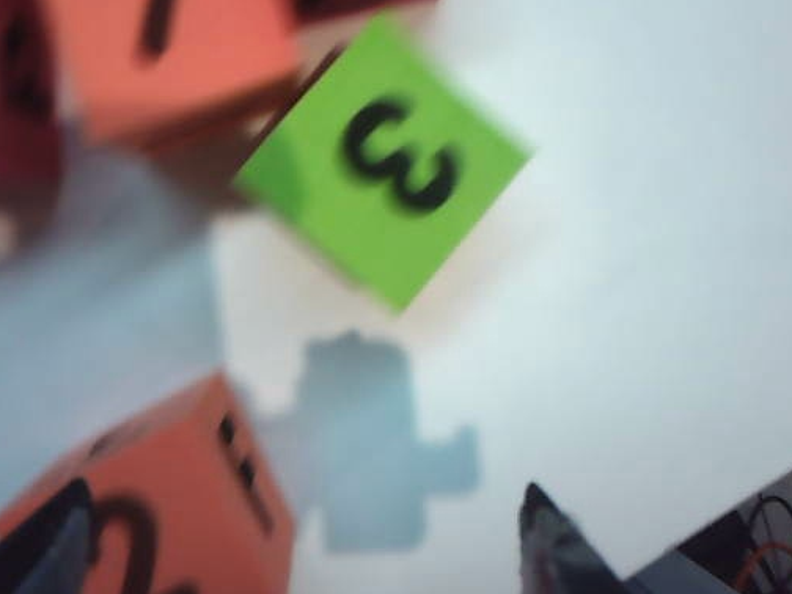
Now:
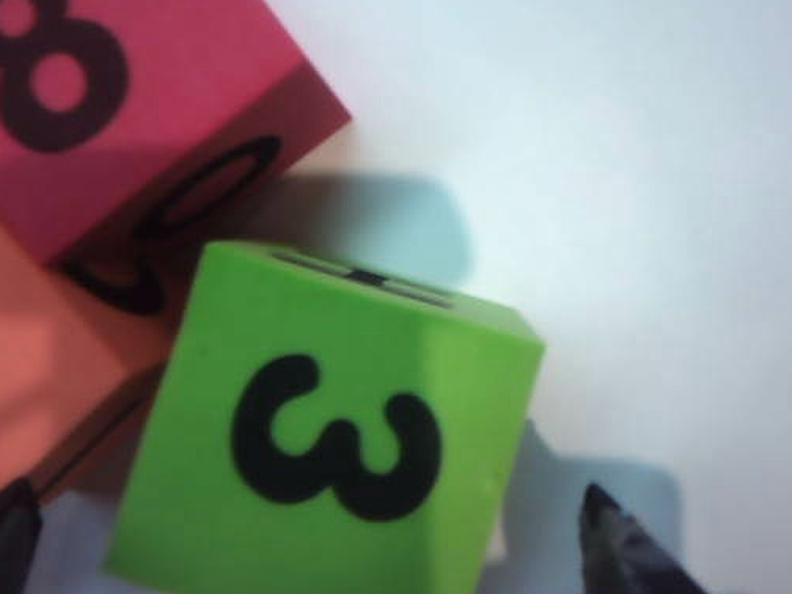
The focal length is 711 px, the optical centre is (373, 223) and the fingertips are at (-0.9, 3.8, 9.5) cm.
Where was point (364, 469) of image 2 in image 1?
[405, 186]
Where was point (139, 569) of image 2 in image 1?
[256, 187]
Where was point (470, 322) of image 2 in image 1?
[494, 129]
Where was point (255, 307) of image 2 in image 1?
[388, 61]
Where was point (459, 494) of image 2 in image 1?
[450, 219]
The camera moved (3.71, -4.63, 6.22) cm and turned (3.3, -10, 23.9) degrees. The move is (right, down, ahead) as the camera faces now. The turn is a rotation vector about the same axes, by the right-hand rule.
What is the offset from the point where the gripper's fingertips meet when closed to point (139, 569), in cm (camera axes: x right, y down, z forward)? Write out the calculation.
In image 1: (256, 187)
Lens distortion: small
Corrected for the turn = (256, 187) rotated by (-3.3, 10, -23.9) degrees = (382, 252)
Shift in y = 252 − 569 = -317 px
Pixels from centre = 252 − 223 = 29 px
Depth = (focal length × move down − pixels from centre × move ahead) ÷ shift = (711 × (-4.63) − 29 × 6.22) ÷ (-317) = (-3291.93 − 180.38) ÷ (-317) = -3472.31 ÷ (-317) = 11.0 cm
Right of the camera = (x − centre x) × depth ÷ focal length = (139 − 373) × 11.0 ÷ 711 = -3.6 cm
Down from the camera = (y − centre y) × depth ÷ focal length = (569 − 223) × 11.0 ÷ 711 = 5.4 cm
Offset = (right, down, depth) − fingertips = (-3.6, 5.4, 11.0) − (-0.9, 3.8, 9.5) = (-2.7, 1.6, 1.5) cm
Would the fingertips close on that exact spot? no
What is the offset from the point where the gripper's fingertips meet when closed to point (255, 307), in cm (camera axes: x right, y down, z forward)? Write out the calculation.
In image 1: (388, 61)
Lens distortion: small
Corrected for the turn = (388, 61) rotated by (-3.3, 10, -23.9) degrees = (450, 83)
Shift in y = 83 − 307 = -224 px
Pixels from centre = 83 − 223 = -140 px
Depth = (focal length × move down − pixels from centre × move ahead) ÷ shift = (711 × (-4.63) − (-140) × 6.22) ÷ (-224) = (-3291.93 − (-870.8)) ÷ (-224) = -2421.13 ÷ (-224) = 10.8 cm
Right of the camera = (x − centre x) × depth ÷ focal length = (255 − 373) × 10.8 ÷ 711 = -1.8 cm
Down from the camera = (y − centre y) × depth ÷ focal length = (307 − 223) × 10.8 ÷ 711 = 1.3 cm
Offset = (right, down, depth) − fingertips = (-1.8, 1.3, 10.8) − (-0.9, 3.8, 9.5) = (-0.9, -2.5, 1.3) cm
Would the fingertips close on that exact spot? no
